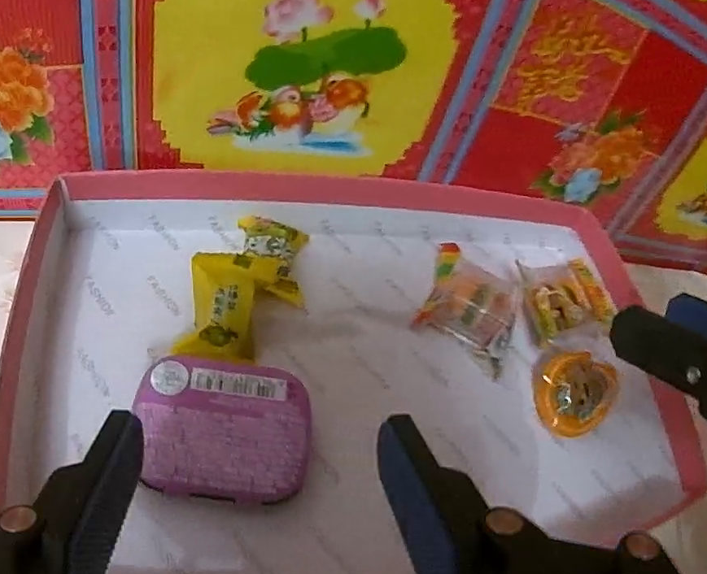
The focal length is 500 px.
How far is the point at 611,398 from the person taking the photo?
0.203 m

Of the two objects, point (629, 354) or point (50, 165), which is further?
point (50, 165)

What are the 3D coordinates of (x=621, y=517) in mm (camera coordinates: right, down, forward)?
(129, 103, 189)

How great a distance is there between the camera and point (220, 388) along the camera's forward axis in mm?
155

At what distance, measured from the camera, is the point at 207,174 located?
0.198 metres

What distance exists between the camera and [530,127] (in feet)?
0.715

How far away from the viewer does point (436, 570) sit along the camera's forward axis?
0.249 ft

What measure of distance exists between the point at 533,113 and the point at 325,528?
0.194m

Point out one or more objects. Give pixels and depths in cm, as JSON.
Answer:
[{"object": "purple tin", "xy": [224, 437], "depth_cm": 14.6}, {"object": "pink box", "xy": [8, 355], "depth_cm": 12.7}]

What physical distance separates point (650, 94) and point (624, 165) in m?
0.048

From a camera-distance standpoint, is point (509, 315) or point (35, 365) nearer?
point (35, 365)

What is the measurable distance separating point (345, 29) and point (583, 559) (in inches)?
6.82

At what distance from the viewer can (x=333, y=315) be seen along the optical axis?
209mm

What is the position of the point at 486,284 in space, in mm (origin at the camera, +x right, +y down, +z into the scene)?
(59, -1, 217)

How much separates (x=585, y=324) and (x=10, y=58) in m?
0.271

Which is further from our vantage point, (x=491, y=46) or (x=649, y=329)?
(x=491, y=46)

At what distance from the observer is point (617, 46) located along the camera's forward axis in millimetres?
185

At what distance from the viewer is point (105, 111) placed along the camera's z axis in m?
0.167
